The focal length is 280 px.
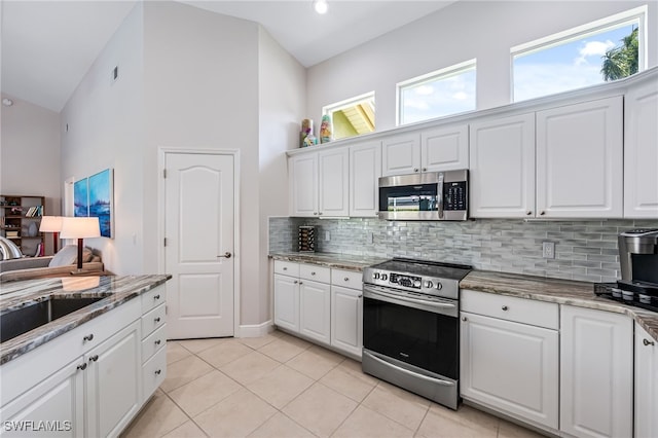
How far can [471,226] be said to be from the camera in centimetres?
258

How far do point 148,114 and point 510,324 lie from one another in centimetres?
385

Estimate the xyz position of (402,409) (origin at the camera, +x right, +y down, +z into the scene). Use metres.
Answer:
(0.54, 1.40, 2.04)

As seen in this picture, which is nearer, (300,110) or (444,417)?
(444,417)

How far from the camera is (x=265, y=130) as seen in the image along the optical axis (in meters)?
3.34

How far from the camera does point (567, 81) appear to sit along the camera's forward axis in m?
2.30

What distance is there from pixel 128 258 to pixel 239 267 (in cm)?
135

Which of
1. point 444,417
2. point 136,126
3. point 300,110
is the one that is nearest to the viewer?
point 444,417

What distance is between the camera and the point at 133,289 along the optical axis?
1.79 meters

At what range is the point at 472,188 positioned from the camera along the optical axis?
7.61 ft

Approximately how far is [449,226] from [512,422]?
5.05 ft

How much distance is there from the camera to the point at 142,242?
119 inches

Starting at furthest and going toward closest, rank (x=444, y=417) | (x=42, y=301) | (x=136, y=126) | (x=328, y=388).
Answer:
1. (x=136, y=126)
2. (x=328, y=388)
3. (x=444, y=417)
4. (x=42, y=301)

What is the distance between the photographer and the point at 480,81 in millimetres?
2615

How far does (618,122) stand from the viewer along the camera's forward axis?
5.74ft

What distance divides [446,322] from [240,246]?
2292 mm

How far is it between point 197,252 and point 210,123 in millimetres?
1479

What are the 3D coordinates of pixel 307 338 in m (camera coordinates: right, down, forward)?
(-0.23, 1.33, 3.08)

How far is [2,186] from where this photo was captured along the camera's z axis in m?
5.75

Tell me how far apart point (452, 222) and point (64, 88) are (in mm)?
7224

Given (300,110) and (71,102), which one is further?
(71,102)

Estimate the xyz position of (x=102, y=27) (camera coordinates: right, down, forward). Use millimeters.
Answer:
(-2892, -2446, 3533)

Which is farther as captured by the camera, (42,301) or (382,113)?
(382,113)
